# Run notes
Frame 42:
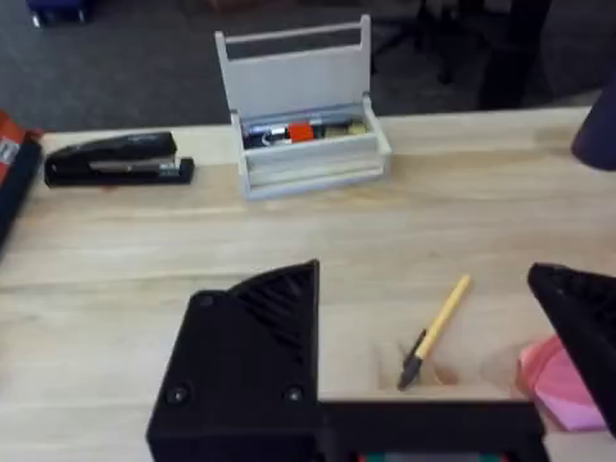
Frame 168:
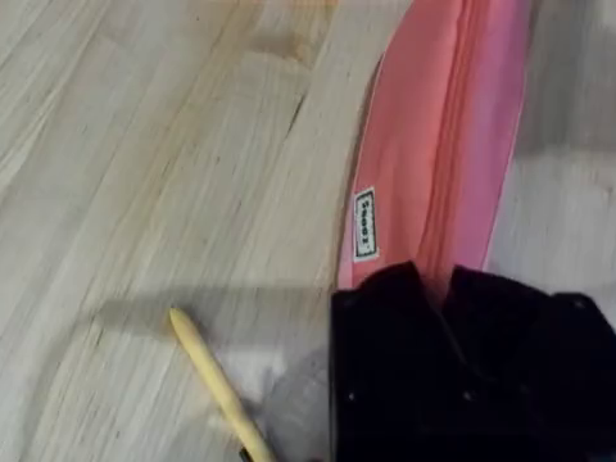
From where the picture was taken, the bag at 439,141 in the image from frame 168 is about 0.199 meters away.
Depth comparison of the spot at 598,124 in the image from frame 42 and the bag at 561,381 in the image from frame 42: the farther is the spot at 598,124 in the image from frame 42.
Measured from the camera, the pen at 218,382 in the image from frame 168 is 0.248 meters away.
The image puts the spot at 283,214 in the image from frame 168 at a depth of 0.281 meters.
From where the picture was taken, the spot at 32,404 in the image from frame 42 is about 0.418 meters away.
